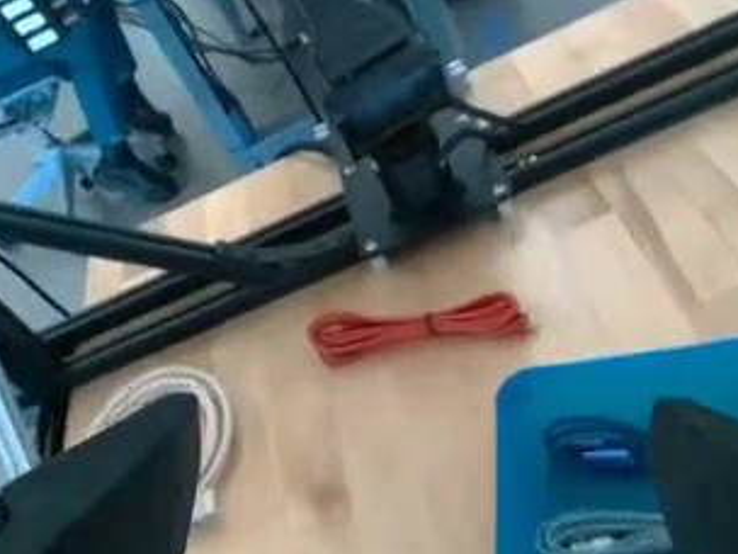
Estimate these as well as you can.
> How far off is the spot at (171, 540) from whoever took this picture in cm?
9.4 centimetres
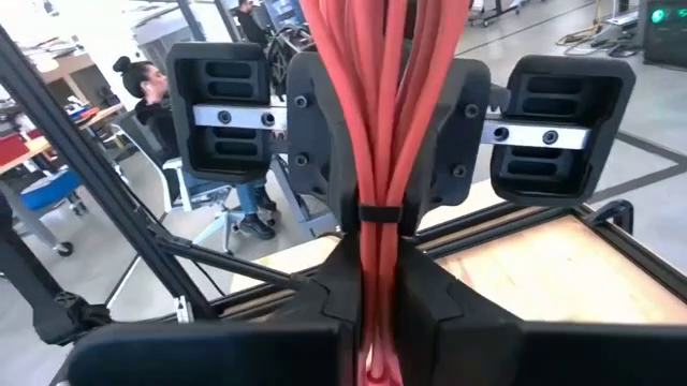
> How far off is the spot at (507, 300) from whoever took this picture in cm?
53.4 centimetres
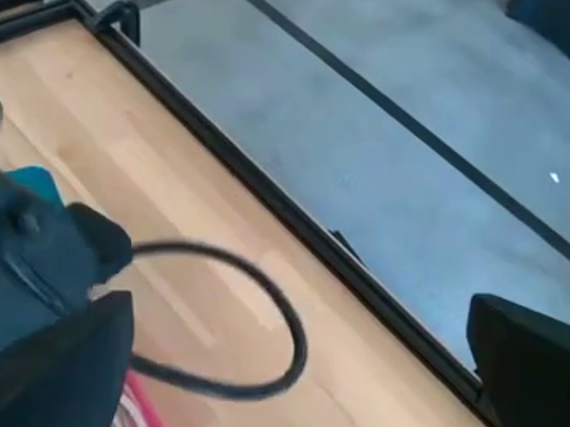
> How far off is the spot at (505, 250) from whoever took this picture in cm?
177.8 centimetres
